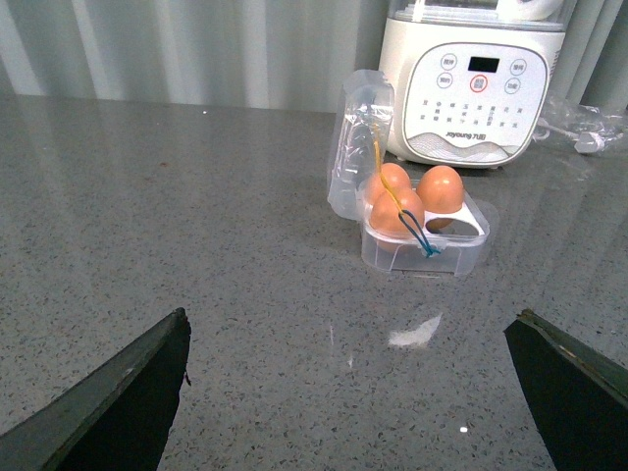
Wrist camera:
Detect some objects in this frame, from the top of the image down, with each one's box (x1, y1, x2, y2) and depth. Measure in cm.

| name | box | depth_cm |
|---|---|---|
| white egg cooker | [380, 0, 576, 168] | 43.2 |
| clear plastic bag | [533, 91, 628, 154] | 63.0 |
| brown egg | [365, 163, 411, 205] | 33.3 |
| brown egg | [416, 166, 464, 214] | 33.7 |
| brown egg | [369, 187, 425, 238] | 30.2 |
| clear plastic egg carton | [361, 192, 490, 276] | 30.2 |

